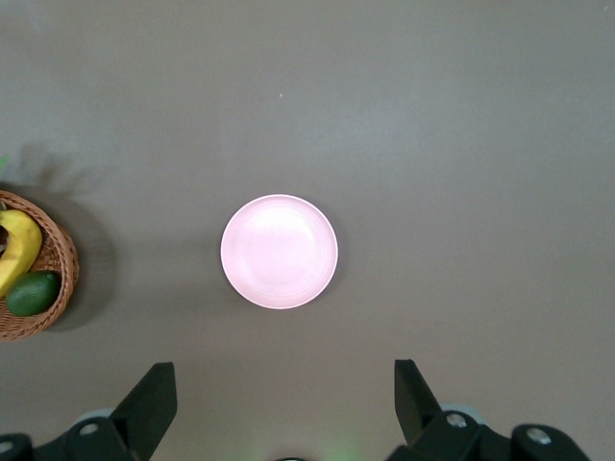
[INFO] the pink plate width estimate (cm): 19.9
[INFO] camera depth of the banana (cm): 58.9
